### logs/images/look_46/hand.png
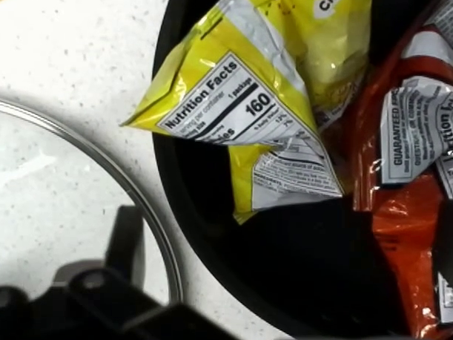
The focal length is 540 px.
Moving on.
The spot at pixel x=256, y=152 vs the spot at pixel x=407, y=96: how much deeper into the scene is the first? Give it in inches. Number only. 1.7
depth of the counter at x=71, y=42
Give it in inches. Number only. 11.7
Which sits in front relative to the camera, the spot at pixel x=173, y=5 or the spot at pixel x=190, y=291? spot at pixel x=173, y=5
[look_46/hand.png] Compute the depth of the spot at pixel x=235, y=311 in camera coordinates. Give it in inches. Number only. 14.2
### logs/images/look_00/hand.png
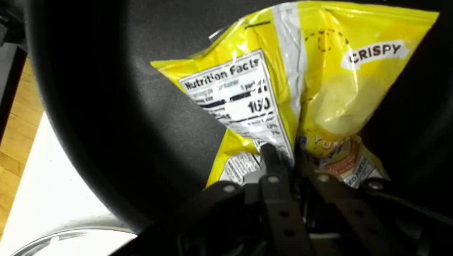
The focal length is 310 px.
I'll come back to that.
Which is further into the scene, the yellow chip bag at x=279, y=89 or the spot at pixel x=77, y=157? spot at pixel x=77, y=157
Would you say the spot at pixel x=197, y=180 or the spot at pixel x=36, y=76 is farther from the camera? spot at pixel x=197, y=180
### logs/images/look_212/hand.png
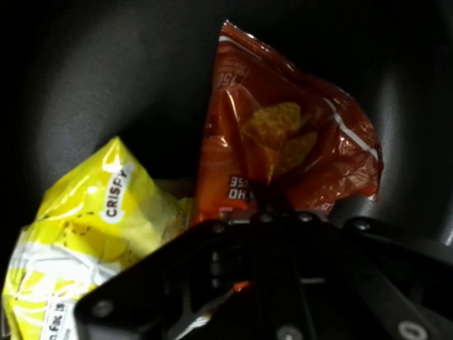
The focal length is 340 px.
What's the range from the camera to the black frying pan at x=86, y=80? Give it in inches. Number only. 7.2
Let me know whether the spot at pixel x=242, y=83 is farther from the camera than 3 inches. Yep.
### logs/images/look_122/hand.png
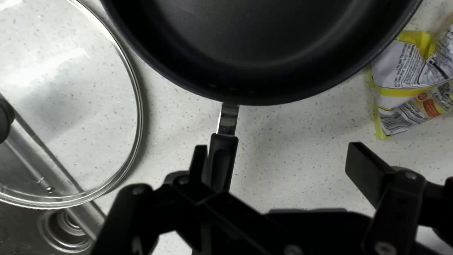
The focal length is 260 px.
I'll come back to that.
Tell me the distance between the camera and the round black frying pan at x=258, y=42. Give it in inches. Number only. 10.7
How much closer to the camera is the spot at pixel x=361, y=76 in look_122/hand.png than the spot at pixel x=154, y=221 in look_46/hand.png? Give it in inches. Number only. 1.8
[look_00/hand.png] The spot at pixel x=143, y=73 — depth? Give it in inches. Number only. 8.8
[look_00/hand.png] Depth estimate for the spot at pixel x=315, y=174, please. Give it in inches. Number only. 5.1
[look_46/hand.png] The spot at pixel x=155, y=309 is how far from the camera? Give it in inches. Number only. 3.8
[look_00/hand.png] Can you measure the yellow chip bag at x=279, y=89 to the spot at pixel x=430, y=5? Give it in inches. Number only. 4.8
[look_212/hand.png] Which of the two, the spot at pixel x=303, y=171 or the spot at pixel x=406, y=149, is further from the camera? spot at pixel x=406, y=149
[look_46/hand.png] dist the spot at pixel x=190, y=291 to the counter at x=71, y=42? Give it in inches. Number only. 6.9
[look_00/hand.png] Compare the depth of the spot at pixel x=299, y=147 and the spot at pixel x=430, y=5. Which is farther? spot at pixel x=430, y=5
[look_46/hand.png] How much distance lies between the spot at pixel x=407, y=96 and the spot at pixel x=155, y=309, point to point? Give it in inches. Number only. 6.6
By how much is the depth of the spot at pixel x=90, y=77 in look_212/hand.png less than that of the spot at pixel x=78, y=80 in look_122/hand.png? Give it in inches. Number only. 4.5
